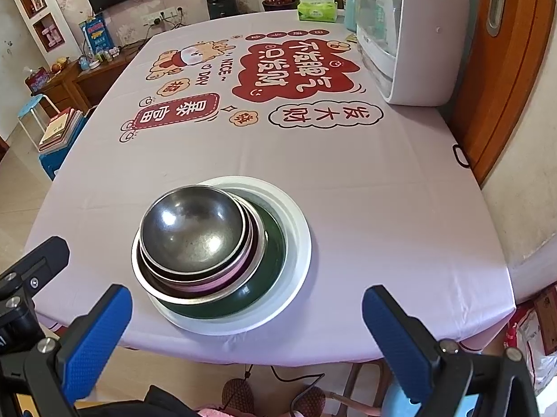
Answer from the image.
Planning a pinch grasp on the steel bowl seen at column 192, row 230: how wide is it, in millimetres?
111 mm
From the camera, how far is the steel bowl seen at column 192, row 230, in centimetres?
27.4 cm
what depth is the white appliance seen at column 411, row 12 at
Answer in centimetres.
28.4 cm
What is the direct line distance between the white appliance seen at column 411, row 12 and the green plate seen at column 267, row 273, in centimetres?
43.5 cm
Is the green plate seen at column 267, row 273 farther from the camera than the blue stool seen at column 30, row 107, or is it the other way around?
The blue stool
